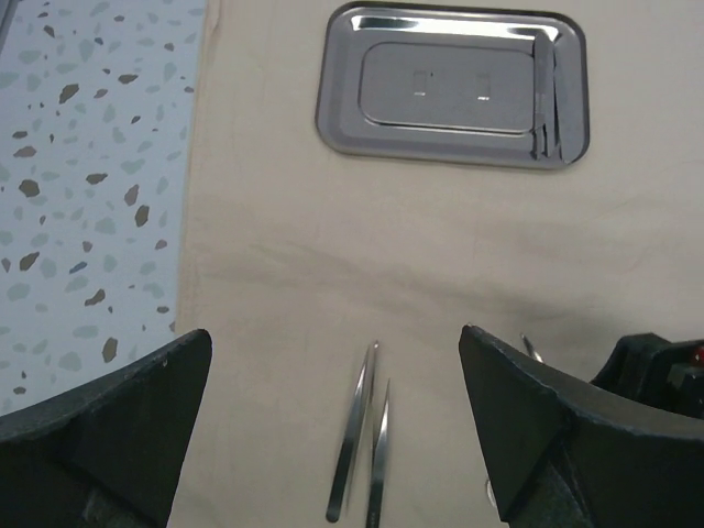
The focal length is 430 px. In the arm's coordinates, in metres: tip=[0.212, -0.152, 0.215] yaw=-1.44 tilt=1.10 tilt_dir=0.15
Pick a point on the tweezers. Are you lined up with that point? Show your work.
Tweezers: at (365, 382)
Going straight down, the gripper lands at: (356, 363)
Error right in the image ≈ 0.007 m
Error up in the image ≈ -0.015 m
Image right, in the arm's axes = (cos(yaw), sin(yaw)) = (cos(-1.44), sin(-1.44)) = (0.130, -0.991)
Image up, in the arm's axes = (-sin(yaw), cos(yaw)) = (0.991, 0.130)
Move = error right * image right + error up * image up = 0.007 * (0.130, -0.991) + (-0.015) * (0.991, 0.130) = (-0.014, -0.009) m
Target = tip + move = (0.212, -0.152) + (-0.014, -0.009) = (0.198, -0.161) m
Length of the move = sqrt((-0.014)^2 + (-0.009)^2) = 0.017 m
Lined up (within 0.02 m)? 0.017 < 0.02, so yes
